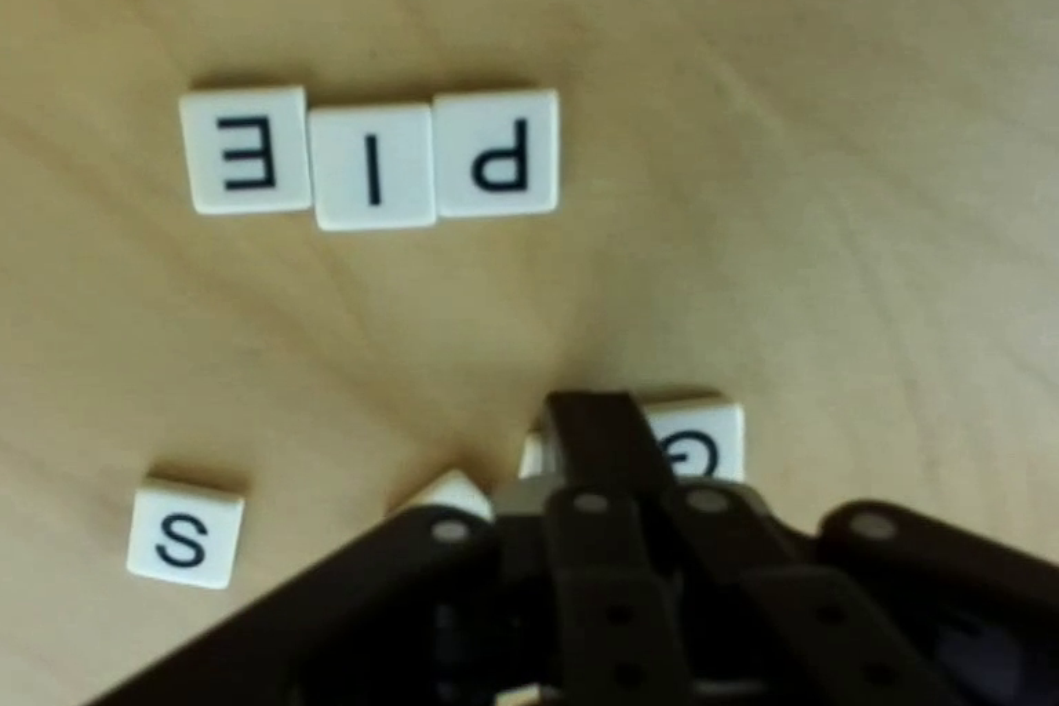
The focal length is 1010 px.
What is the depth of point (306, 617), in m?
0.104
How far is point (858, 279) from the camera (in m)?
0.165
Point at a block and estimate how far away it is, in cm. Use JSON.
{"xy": [246, 141], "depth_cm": 15.2}
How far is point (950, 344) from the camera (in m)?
0.170
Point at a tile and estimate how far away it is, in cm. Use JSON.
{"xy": [184, 517], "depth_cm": 17.8}
